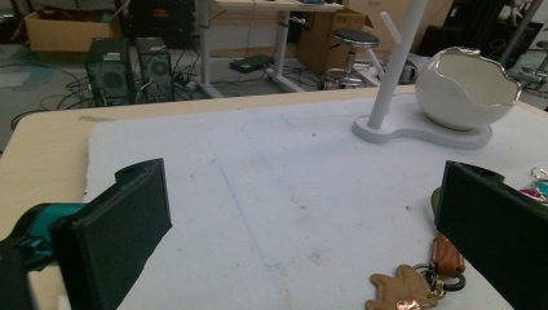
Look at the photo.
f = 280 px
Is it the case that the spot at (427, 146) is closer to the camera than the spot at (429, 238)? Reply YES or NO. NO.
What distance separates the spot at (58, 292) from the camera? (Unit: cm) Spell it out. Twenty centimetres.
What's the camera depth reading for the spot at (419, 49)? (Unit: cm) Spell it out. Two hundred sixty centimetres.
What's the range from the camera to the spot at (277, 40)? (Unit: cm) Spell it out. Two hundred seven centimetres.
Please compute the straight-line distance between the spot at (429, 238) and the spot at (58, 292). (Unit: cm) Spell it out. Thirty-one centimetres.
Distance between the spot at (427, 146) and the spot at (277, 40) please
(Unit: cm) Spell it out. One hundred eighty-seven centimetres.
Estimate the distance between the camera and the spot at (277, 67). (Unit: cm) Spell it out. Two hundred fifteen centimetres.
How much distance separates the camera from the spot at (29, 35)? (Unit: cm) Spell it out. One hundred ninety-one centimetres.
